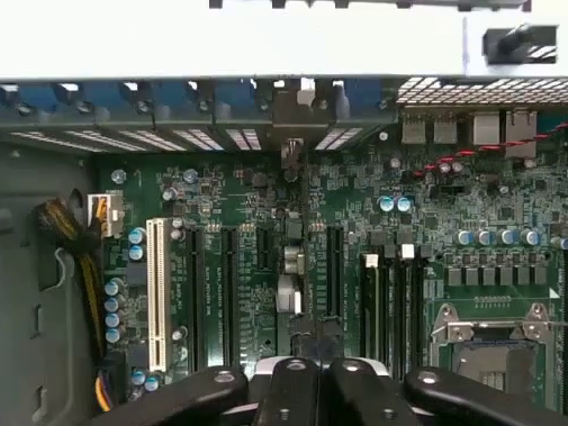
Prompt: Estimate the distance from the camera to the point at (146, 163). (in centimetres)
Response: 25.8 centimeters.

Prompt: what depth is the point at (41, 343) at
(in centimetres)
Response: 20.7 centimeters.

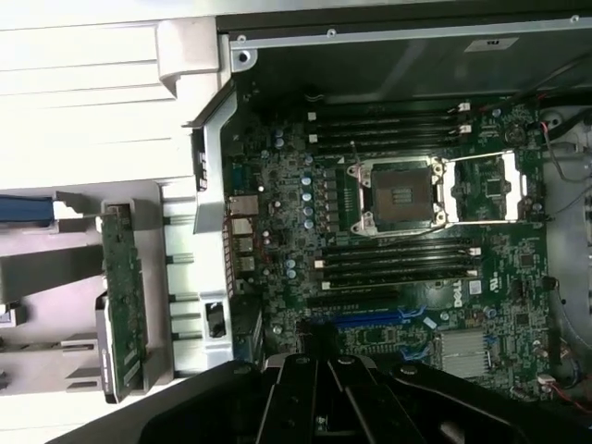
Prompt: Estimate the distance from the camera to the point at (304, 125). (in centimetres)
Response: 34.5 centimeters.

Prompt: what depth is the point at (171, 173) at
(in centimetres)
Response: 36.5 centimeters.

